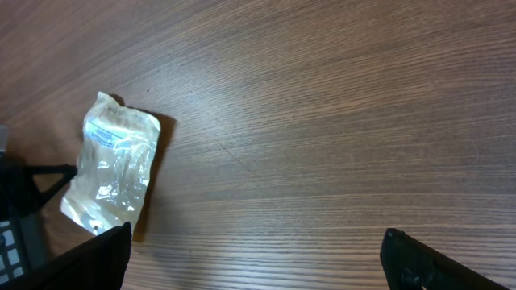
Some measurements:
In this wrist-cam shot, is the white pouch at (x=105, y=196) right of the fingers? Return a boolean. false
Suppose you drive the end effector forward by 0.37 m. Would you still come up short of the white pouch at (x=105, y=196)? Return a boolean. false
